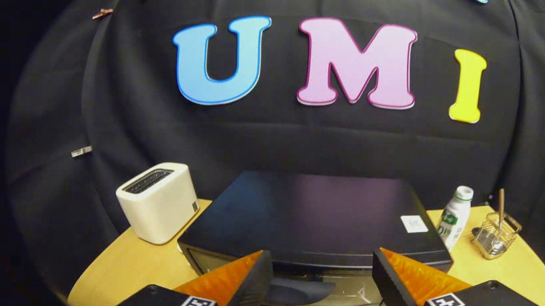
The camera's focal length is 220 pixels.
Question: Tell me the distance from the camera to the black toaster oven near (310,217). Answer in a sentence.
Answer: It's roughly 0.272 meters from the lens.

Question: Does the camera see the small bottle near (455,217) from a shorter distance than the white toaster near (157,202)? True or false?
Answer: true

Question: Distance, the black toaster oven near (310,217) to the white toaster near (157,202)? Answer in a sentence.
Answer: My estimate is 0.377 meters.

